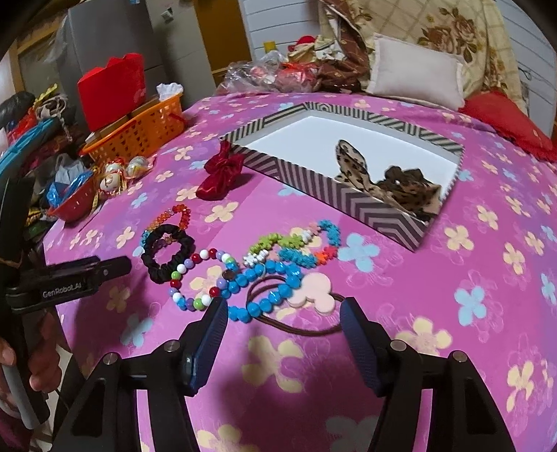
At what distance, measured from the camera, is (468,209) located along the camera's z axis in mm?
199

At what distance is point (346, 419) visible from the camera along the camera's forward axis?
0.096m

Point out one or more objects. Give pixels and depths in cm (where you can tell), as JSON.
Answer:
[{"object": "red bow", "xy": [220, 176], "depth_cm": 28.6}, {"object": "brown hair tie", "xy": [300, 324]}, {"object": "striped box", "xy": [350, 197], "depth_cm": 20.1}, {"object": "blue bead bracelet", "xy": [260, 288]}, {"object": "leopard-print bow", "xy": [387, 179], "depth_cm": 22.7}]

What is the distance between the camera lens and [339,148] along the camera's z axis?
0.730ft

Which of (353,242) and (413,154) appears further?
(413,154)

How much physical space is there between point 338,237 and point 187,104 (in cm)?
182.1

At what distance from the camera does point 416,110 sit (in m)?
0.449

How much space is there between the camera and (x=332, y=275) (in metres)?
0.177

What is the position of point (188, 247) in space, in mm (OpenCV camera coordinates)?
(-94, 22, 219)

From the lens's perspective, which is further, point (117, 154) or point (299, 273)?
point (117, 154)

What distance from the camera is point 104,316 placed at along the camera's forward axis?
179 mm

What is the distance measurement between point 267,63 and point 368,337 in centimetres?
112.3

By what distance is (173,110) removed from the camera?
0.514 m

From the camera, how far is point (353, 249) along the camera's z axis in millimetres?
191

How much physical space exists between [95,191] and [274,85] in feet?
2.602

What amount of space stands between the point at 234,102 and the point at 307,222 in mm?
684

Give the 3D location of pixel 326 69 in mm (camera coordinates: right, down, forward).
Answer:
(197, -663, 755)

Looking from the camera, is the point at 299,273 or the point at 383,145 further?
the point at 383,145
